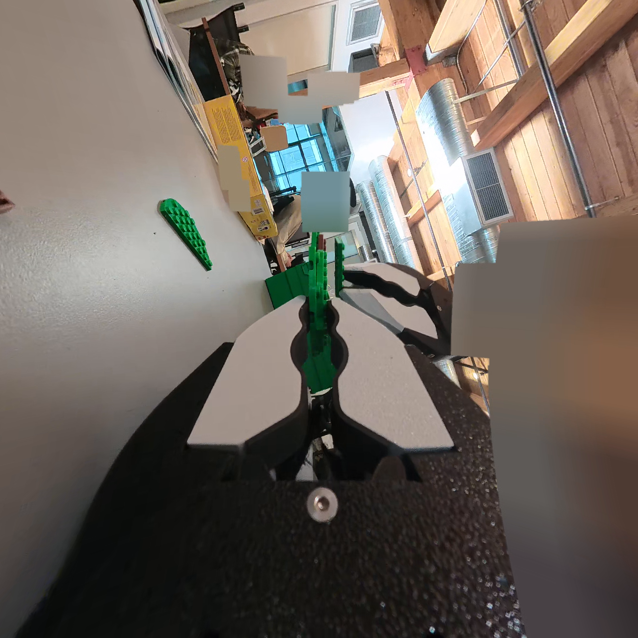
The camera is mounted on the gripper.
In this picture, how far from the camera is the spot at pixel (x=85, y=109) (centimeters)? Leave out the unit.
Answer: 12.3
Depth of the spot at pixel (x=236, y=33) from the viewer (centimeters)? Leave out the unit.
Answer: 253.5
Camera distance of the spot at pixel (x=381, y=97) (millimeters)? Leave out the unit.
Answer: 4418
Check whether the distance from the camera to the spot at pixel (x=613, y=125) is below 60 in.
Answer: nope
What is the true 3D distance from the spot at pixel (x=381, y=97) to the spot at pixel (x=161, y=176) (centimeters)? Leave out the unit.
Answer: 563.8
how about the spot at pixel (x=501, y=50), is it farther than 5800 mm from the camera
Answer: nope
